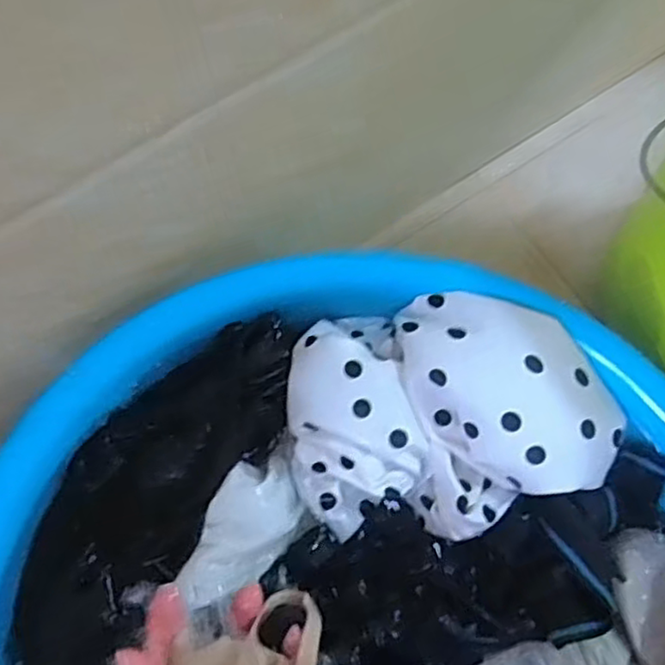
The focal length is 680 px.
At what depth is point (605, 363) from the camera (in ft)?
1.434

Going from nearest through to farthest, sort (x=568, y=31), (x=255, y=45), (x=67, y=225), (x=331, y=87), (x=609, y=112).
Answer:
(x=255, y=45), (x=67, y=225), (x=331, y=87), (x=568, y=31), (x=609, y=112)

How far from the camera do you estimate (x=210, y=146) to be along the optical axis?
1.253 feet

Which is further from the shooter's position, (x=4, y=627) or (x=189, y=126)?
(x=4, y=627)

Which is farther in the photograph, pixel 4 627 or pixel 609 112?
pixel 609 112

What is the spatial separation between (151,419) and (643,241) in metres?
0.371

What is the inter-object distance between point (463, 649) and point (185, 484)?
0.193 m

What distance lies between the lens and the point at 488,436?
406 mm

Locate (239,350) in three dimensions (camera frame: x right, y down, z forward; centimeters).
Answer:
(-6.1, 1.2, 44.3)

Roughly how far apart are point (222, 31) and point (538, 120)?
404 millimetres

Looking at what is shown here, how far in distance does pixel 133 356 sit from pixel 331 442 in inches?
5.73

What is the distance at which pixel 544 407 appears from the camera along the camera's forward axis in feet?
1.320

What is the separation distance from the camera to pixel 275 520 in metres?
0.419

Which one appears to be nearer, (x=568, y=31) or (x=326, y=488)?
(x=326, y=488)

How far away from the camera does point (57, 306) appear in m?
0.433

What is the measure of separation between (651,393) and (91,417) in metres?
0.361

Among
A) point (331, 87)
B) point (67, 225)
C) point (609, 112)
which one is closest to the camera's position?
point (67, 225)

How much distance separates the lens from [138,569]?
1.367ft

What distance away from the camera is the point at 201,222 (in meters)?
0.445

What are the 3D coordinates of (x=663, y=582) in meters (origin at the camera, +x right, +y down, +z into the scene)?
(0.198, 0.149, 0.405)

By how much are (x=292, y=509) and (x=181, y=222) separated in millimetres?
194

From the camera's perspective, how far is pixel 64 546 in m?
0.418

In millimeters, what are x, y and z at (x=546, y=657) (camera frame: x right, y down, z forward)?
(124, 188, 391)
